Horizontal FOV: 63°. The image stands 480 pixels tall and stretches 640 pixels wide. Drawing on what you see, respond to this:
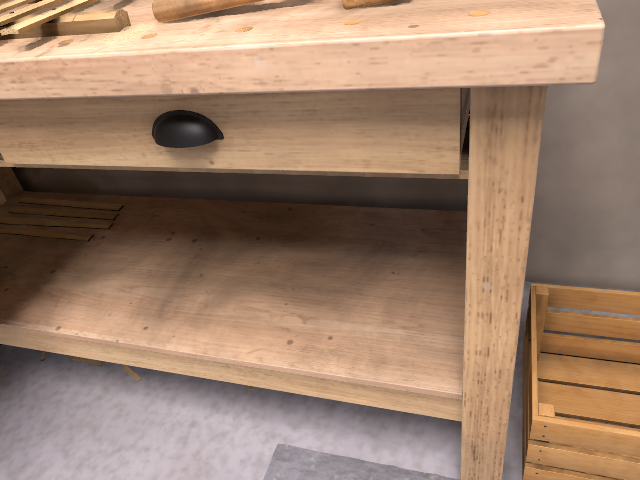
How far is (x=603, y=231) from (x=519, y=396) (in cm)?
43.3

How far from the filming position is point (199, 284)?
114.5 centimetres

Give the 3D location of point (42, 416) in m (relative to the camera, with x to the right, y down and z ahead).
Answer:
(-0.650, 0.413, 1.230)

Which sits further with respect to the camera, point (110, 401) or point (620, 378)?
point (110, 401)

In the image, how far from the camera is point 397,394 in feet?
2.923

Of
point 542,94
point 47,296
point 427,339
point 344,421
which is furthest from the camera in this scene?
point 47,296

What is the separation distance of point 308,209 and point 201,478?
2.133ft

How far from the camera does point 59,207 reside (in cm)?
152.1

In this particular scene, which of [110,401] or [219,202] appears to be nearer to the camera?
[110,401]

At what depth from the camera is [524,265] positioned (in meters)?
0.627

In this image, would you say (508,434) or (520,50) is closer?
(520,50)

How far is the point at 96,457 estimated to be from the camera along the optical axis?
112.0 cm

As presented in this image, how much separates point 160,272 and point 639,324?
3.311ft

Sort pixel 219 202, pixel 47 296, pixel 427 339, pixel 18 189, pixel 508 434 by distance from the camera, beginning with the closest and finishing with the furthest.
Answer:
1. pixel 427 339
2. pixel 508 434
3. pixel 47 296
4. pixel 219 202
5. pixel 18 189

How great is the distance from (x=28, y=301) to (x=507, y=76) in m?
1.132

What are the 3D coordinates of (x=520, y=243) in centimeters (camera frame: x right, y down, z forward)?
(23.3, 0.4, 61.0)

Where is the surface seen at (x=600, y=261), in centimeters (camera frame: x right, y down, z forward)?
(67.0, 5.1, 125.5)

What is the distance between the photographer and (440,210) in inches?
48.63

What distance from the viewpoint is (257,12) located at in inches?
24.20

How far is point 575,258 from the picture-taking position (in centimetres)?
127.0

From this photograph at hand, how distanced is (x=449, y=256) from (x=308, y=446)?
0.486m

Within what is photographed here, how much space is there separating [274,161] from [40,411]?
982mm

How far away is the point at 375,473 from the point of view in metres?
1.001
